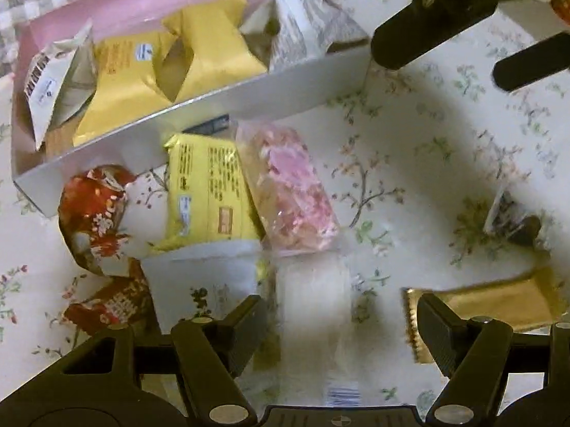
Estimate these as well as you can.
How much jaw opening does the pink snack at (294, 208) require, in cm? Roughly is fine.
4 cm

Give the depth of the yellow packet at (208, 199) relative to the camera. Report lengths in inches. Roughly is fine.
7 in

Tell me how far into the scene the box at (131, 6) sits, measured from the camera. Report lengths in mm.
283 mm

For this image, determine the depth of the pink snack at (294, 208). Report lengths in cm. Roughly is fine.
18 cm

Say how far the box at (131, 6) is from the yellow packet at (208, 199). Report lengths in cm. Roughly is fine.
24 cm

